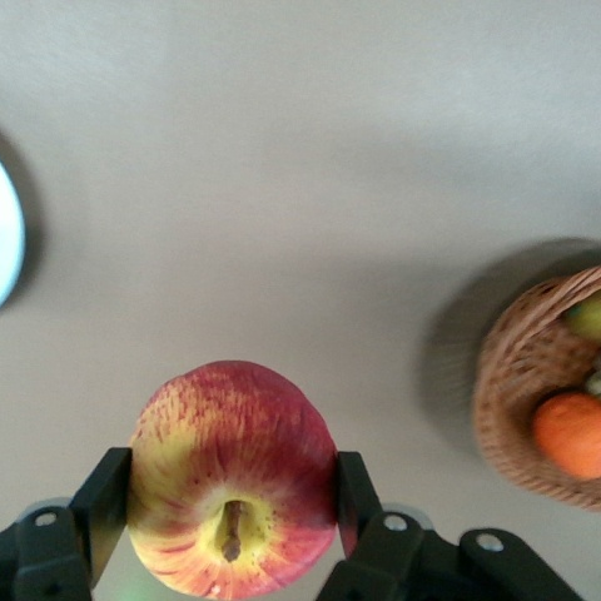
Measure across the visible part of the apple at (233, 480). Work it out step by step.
Actual size ≈ 6.0 cm
Opposite edges: (130, 480), (334, 480)
Apparent size = 334 - 130 = 204 px
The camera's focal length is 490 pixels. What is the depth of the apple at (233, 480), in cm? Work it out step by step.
Distance from the camera = focal length × actual size / apparent size = 490 × 6.0 / 204 = 14.4 cm
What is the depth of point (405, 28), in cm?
35.0
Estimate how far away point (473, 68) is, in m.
0.36
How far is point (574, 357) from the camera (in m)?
0.46
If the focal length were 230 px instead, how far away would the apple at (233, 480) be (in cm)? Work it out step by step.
Distance from the camera = focal length × actual size / apparent size = 230 × 6.0 / 204 = 6.8 cm
